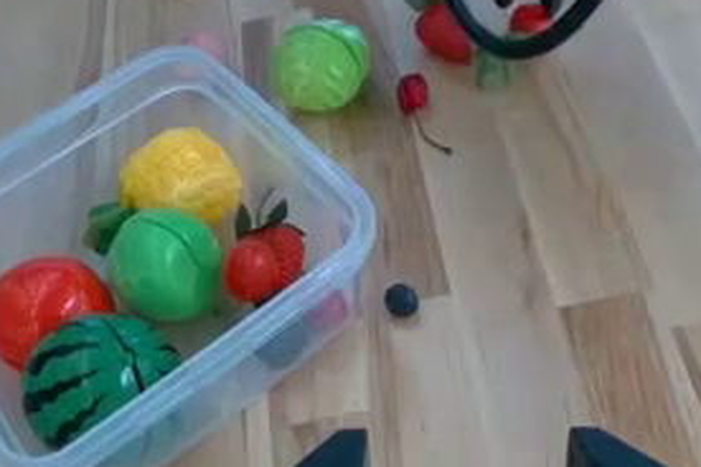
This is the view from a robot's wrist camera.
### If a horizontal line swept up the image from its bottom edge, which would it touch first, the striped watermelon ball seen at column 105, row 356 or the green fruit seen at column 323, row 54?
A: the green fruit
B: the striped watermelon ball
B

### A hand sweeping in sideways from the right side of the frame would come level with which one first, the striped watermelon ball seen at column 105, row 356 or the green fruit seen at column 323, row 54?
A: the striped watermelon ball
B: the green fruit
B

### If the yellow fruit seen at column 184, row 176 should be pushed away from the green fruit seen at column 323, row 54, do the fingers go on its right or left side in the camera image?
A: left
B: right
B

### Which direction, right or left, would the striped watermelon ball seen at column 105, row 356 need to go to end up on the other side of the tiny dark ball seen at column 402, row 295 as seen by the camera?
A: left
B: right
B

